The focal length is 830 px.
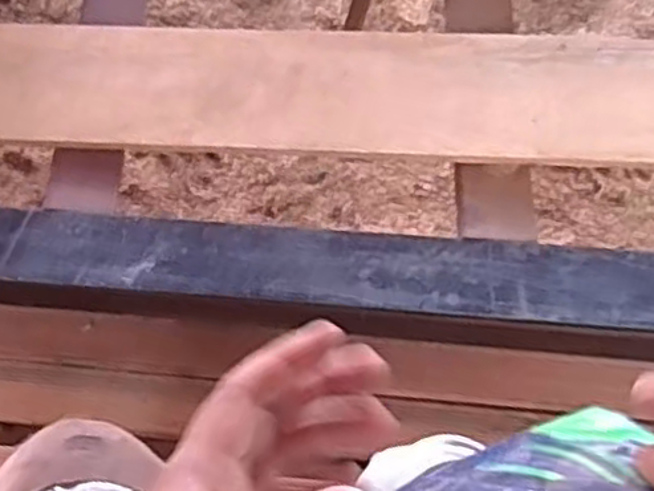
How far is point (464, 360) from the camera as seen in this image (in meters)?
1.049

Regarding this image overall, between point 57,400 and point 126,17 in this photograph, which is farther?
point 126,17

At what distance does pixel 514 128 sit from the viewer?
105.8cm

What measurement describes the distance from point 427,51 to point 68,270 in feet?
1.739

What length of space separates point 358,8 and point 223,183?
54.3cm

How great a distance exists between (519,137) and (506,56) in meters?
0.142

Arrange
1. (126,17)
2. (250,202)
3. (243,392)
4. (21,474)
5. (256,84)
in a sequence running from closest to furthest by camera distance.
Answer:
(243,392)
(21,474)
(256,84)
(126,17)
(250,202)

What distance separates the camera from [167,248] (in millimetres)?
976

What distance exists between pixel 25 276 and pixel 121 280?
0.119 m

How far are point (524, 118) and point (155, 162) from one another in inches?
47.34

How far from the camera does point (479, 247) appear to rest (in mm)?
1022

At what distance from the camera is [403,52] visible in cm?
109.5

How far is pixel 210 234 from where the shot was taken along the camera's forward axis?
0.992m

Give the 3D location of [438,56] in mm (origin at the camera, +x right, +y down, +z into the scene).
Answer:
(136, -238, 1093)

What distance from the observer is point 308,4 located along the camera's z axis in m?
2.416

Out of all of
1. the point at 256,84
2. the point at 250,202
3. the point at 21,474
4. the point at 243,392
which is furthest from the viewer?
the point at 250,202

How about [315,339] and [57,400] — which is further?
[57,400]

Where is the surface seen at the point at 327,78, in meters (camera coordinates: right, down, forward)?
(-0.003, -0.212, 1.077)

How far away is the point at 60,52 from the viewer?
1070 mm

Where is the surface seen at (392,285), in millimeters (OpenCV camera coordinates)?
(72, 47, 974)

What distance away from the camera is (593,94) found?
1091 millimetres

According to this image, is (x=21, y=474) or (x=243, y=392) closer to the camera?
(x=243, y=392)

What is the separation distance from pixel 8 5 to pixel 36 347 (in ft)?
5.426
